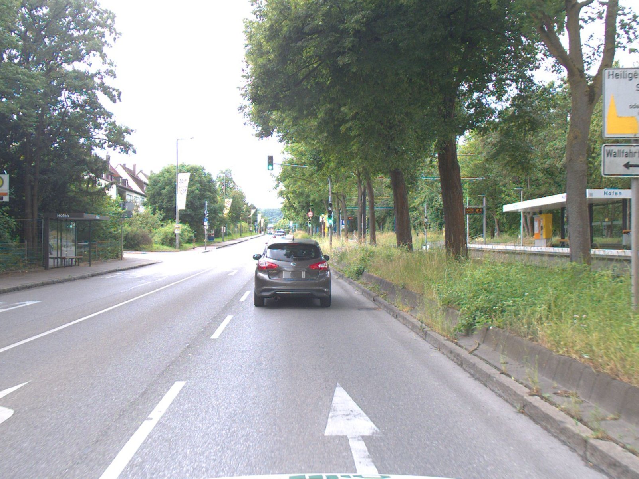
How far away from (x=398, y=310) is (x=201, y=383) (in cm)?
663

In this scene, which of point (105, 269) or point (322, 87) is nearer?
point (322, 87)

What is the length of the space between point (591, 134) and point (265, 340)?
35207 mm

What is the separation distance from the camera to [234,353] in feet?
28.5

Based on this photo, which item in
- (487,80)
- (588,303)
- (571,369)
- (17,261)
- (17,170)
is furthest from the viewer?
(17,170)

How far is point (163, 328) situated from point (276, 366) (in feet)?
12.0

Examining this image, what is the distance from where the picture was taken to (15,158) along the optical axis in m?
28.9

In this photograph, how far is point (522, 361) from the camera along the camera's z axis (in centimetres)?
665

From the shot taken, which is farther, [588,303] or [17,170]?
[17,170]

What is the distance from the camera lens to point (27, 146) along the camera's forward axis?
28.4 metres

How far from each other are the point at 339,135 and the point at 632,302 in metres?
21.2

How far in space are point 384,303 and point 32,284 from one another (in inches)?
494

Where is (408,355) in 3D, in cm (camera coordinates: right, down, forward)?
(117, 146, 854)

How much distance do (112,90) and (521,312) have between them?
24646mm

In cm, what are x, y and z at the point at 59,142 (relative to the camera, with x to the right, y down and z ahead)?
(-1215, -432, 2990)

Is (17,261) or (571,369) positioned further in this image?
(17,261)

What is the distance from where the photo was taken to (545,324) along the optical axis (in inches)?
285

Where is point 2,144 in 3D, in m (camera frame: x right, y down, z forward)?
(-15.33, -4.40, 30.92)

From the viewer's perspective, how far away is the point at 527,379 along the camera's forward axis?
6371mm

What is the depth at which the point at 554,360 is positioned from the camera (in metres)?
6.48

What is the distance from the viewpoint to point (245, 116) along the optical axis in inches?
735

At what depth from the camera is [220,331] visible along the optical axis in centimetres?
1056

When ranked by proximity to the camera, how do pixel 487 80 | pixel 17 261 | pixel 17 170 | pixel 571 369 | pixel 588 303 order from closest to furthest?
pixel 571 369
pixel 588 303
pixel 487 80
pixel 17 261
pixel 17 170
